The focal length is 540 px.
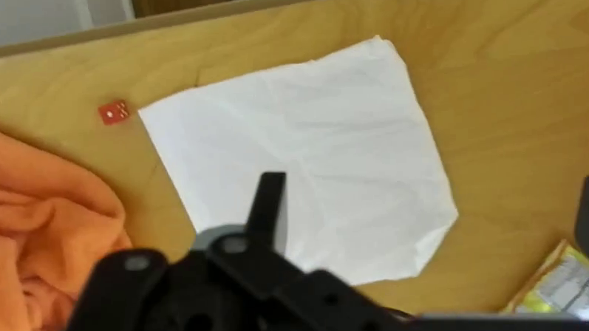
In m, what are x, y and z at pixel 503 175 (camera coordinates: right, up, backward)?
(0.164, -0.008, -0.417)

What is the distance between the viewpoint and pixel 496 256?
1.436 feet

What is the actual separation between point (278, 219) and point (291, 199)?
311 mm

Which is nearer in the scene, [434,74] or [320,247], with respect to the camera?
[434,74]

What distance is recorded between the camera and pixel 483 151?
16.29 inches

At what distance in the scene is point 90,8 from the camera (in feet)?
3.507

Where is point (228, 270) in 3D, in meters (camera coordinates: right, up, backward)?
(-0.013, -0.020, -0.109)

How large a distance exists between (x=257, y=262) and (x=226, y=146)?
1.086 ft

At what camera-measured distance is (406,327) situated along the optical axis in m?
0.085

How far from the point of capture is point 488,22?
15.17 inches

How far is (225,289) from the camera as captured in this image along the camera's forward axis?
11.2 centimetres

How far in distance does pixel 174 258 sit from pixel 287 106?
0.169 m

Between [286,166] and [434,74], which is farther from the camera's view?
[286,166]

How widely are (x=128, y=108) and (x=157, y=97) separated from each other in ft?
0.086

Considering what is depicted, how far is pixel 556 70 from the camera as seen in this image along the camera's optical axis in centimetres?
38.9

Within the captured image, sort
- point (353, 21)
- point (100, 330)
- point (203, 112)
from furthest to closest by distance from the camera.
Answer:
point (203, 112) → point (353, 21) → point (100, 330)

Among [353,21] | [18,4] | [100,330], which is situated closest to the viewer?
[100,330]

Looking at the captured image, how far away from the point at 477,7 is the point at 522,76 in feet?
0.205

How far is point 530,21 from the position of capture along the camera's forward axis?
381 millimetres

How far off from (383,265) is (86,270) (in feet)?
0.767

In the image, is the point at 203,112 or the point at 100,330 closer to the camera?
the point at 100,330

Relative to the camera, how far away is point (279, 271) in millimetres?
105

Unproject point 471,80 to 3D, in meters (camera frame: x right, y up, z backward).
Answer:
(0.133, 0.064, -0.399)
